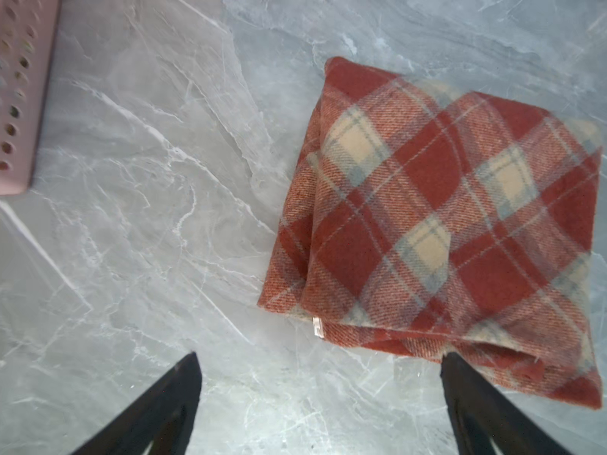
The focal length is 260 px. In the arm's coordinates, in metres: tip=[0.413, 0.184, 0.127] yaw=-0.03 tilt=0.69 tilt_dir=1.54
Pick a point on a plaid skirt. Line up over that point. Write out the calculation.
Plaid skirt: pixel (438, 236)
Spot straight below the gripper: (318, 327)
Error right in the image ≈ 0.092 m
Error up in the image ≈ 0.061 m
Image right, in the arm's axes = (cos(yaw), sin(yaw)) = (cos(-0.03), sin(-0.03)) = (1.000, -0.030)
Image up, in the arm's axes = (-sin(yaw), cos(yaw)) = (0.030, 1.000)
Move = error right * image right + error up * image up = 0.092 * (1.000, -0.030) + 0.061 * (0.030, 1.000) = (0.094, 0.058) m
New position = tip + move = (0.413, 0.184) + (0.094, 0.058) = (0.507, 0.242) m
Length of the move = sqrt(0.094^2 + 0.058^2) = 0.110 m
Already lined up (within 0.02 m)? 0.110 >= 0.02, so no
